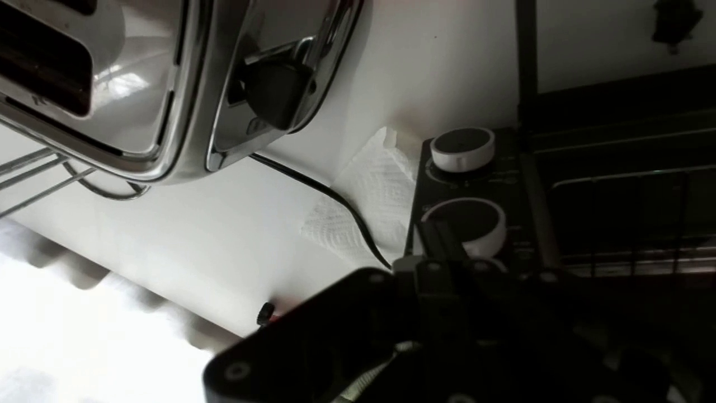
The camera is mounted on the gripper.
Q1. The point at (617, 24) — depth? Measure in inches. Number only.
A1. 10.9

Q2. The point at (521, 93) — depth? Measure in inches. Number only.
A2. 11.4

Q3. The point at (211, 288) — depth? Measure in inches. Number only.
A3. 20.0

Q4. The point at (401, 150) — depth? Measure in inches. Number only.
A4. 13.1

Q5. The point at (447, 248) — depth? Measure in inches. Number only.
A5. 5.6

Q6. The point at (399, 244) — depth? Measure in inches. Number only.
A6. 15.9

